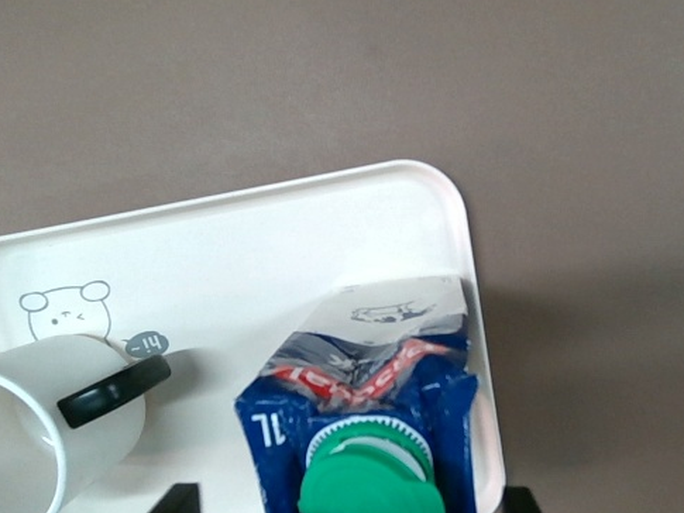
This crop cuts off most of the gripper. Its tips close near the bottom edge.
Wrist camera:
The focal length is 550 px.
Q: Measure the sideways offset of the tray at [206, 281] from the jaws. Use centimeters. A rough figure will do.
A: 10 centimeters to the left to line up with the tray at [206, 281].
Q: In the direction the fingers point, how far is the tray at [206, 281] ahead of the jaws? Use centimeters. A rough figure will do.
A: The tray at [206, 281] is 16 centimeters ahead.
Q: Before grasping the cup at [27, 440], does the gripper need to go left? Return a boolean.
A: true
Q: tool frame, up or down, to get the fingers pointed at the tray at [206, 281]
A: To aim directly at the tray at [206, 281], the end effector must shift, in its own frame, up.
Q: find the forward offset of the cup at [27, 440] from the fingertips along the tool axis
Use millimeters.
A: Looks like 159 millimeters.
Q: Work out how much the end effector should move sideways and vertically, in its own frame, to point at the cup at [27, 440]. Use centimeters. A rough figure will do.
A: The sideways and vertical offset from the gripper's axis to the cup at [27, 440] is 21 centimeters to the left and 4 centimeters down.
